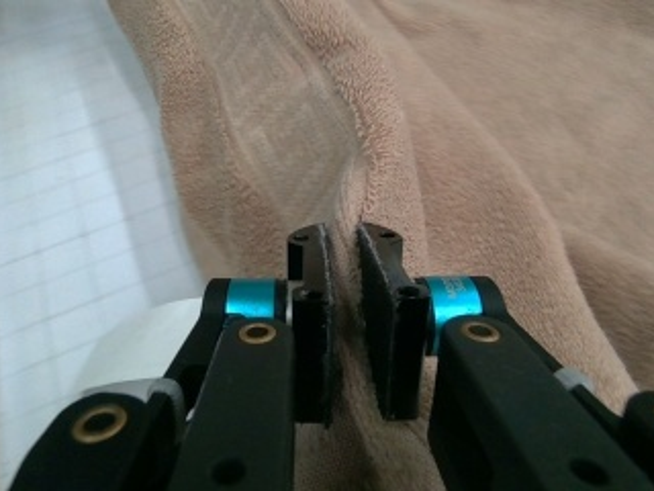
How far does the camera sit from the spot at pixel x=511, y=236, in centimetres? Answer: I'd say 15.8 centimetres.
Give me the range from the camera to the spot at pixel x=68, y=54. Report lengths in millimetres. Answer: I'd estimate 294 millimetres.
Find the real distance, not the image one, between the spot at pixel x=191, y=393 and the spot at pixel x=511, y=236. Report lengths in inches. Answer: Looks like 5.0 inches.
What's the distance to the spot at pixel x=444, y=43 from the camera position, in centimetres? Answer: The depth is 29.1 centimetres.
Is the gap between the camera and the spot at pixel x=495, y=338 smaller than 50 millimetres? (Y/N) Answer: N
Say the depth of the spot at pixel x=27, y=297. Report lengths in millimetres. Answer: Estimated at 196 millimetres.
